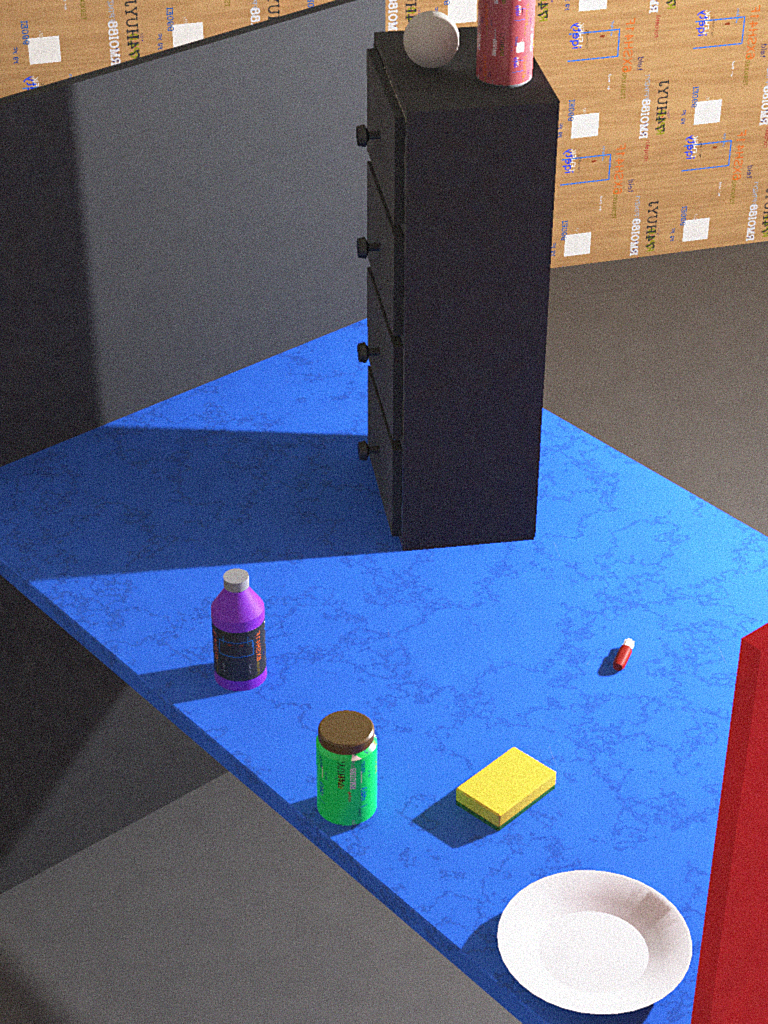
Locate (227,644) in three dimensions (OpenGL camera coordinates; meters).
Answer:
(-0.185, -0.157, -2.368)

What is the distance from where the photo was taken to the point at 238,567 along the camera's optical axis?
8.577 ft

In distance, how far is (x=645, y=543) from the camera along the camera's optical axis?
2.662 m

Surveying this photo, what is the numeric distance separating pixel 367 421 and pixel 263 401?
0.734 ft

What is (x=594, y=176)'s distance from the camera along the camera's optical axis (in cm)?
486.5

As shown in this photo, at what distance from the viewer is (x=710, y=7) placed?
15.407 ft

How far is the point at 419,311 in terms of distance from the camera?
244.5cm

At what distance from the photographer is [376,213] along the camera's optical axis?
2.533 meters

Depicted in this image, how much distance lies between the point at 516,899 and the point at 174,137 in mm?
1211

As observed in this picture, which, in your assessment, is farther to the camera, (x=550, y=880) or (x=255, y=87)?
(x=255, y=87)

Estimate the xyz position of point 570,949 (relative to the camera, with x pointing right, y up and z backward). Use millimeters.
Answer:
(192, -449, -2059)

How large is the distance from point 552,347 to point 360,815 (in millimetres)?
2583

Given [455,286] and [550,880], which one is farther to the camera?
[455,286]

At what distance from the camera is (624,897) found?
2.107 m

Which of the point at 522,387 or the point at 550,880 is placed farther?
the point at 522,387

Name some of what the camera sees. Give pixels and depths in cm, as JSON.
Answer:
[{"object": "bottle", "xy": [238, 634], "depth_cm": 235.7}, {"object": "sponge", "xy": [505, 788], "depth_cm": 222.8}]

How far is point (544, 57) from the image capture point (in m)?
4.654

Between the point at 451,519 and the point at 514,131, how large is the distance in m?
0.545
